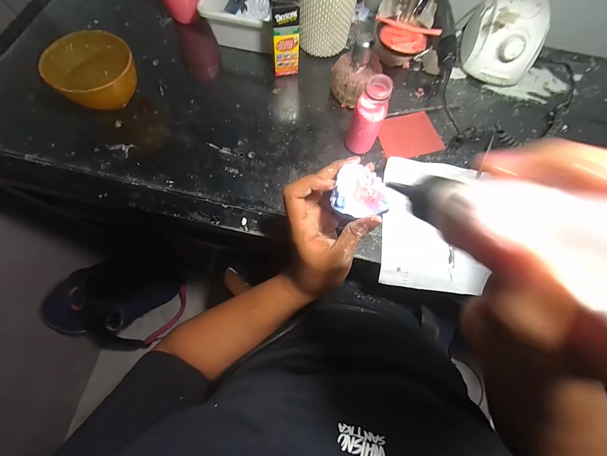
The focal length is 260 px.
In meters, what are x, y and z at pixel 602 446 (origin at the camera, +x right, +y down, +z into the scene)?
(0.225, 0.165, 0.194)

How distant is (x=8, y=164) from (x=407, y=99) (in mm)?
593

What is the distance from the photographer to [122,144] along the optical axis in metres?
0.371

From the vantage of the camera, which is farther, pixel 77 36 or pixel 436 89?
pixel 436 89

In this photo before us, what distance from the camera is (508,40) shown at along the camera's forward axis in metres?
0.389

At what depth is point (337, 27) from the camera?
1.321ft

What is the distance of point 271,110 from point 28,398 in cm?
80.9

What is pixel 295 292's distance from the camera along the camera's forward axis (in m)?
0.311

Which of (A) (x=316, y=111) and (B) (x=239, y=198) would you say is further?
(A) (x=316, y=111)

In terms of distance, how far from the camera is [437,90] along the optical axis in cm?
43.7

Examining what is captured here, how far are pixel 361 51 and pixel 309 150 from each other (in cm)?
15.1

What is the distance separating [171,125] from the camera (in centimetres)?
38.8

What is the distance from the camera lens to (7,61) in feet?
1.338

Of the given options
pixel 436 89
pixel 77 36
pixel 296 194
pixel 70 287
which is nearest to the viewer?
pixel 296 194

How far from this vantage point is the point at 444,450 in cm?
21.2

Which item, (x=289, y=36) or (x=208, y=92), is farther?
(x=208, y=92)

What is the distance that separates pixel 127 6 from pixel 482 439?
78.6cm

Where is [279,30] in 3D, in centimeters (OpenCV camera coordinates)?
(-3.4, -27.9, 36.4)

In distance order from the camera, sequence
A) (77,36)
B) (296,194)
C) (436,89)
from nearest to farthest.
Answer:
(296,194), (77,36), (436,89)

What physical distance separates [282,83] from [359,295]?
1.209ft

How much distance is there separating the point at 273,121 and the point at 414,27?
0.223m

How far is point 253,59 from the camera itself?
1.448ft

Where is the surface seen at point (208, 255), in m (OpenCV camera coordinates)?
(-0.361, 0.104, 0.973)
